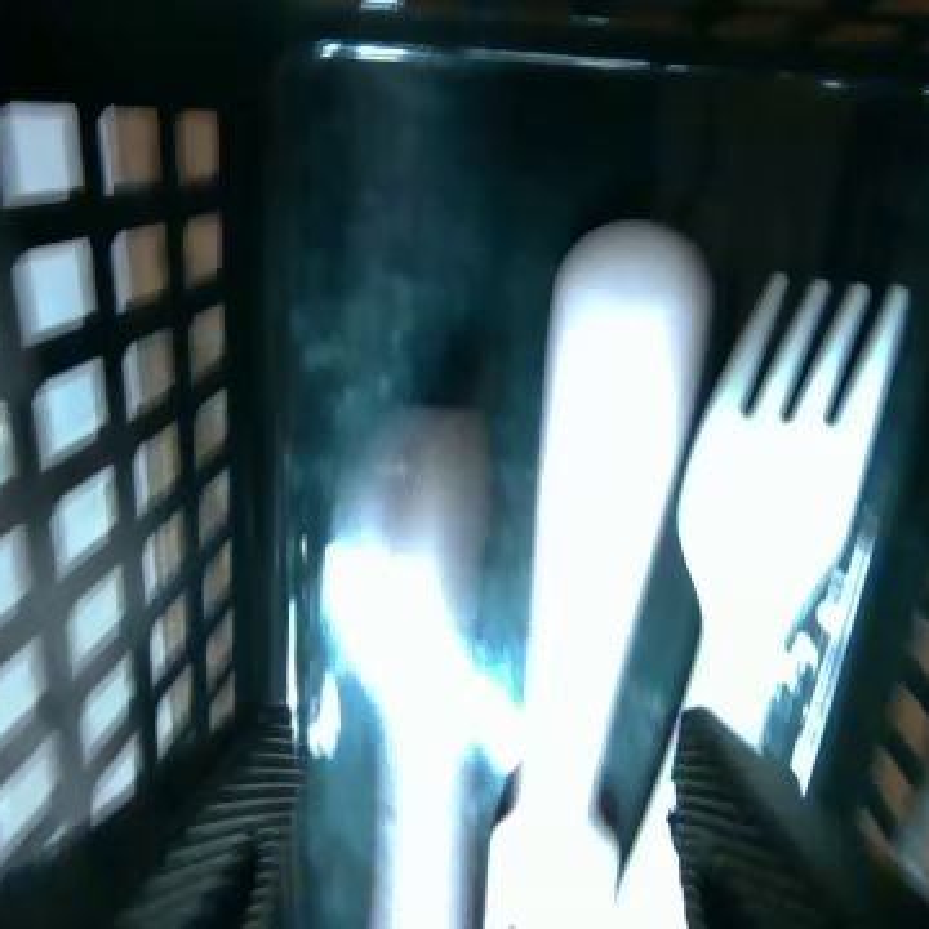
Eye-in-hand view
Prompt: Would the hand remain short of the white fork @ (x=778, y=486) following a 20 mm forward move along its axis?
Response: yes

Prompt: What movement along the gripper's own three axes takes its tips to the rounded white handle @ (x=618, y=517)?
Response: right: 22 mm; up: 7 mm; forward: 46 mm

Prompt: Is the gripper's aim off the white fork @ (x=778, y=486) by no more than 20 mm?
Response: no

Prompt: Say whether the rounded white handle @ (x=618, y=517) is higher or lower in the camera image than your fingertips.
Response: higher

